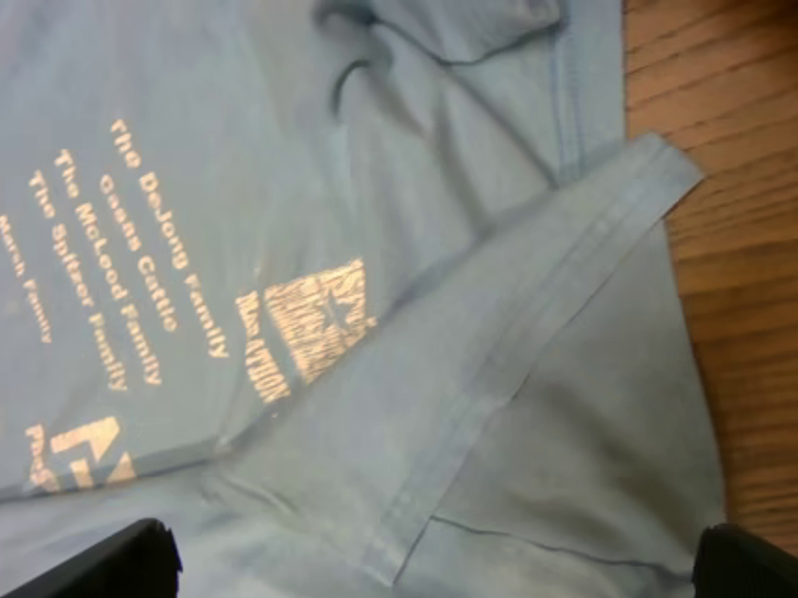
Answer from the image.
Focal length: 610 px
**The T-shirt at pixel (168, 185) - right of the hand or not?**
no

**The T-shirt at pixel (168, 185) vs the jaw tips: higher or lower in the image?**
higher

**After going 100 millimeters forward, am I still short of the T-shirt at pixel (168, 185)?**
yes

